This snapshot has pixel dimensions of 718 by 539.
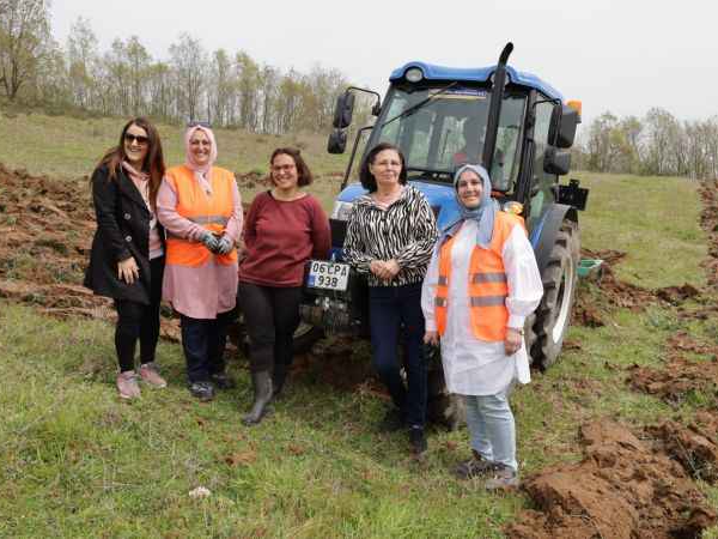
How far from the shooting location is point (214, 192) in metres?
4.47

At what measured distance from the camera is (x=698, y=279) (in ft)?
36.1

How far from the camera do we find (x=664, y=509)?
12.3ft

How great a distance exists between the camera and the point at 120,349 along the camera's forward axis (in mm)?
4291

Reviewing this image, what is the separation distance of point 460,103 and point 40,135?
19.8m

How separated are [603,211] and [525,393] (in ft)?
52.8

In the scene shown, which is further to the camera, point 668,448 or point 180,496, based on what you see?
point 668,448

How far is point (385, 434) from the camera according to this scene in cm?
460

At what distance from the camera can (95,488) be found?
3.14 metres

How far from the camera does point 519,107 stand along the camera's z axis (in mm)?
5484

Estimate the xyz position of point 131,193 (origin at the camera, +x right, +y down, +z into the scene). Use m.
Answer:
(-1.42, -0.47, 4.14)

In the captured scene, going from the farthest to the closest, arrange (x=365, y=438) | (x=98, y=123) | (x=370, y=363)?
(x=98, y=123) > (x=370, y=363) > (x=365, y=438)

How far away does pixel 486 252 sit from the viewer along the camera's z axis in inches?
146

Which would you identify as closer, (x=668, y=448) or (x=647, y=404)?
(x=668, y=448)

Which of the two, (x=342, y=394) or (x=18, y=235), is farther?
(x=18, y=235)

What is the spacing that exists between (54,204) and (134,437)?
849 cm

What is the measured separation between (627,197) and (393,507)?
2190cm

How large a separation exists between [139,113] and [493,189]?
5483 centimetres

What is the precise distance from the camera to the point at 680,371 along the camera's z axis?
622 centimetres

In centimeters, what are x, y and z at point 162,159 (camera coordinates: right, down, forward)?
(-127, -71, 428)

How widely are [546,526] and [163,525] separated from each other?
1897mm

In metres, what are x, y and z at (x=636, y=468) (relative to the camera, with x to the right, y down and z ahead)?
(1.71, 1.23, 4.04)

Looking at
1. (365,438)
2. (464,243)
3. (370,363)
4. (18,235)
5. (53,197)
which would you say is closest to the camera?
(464,243)
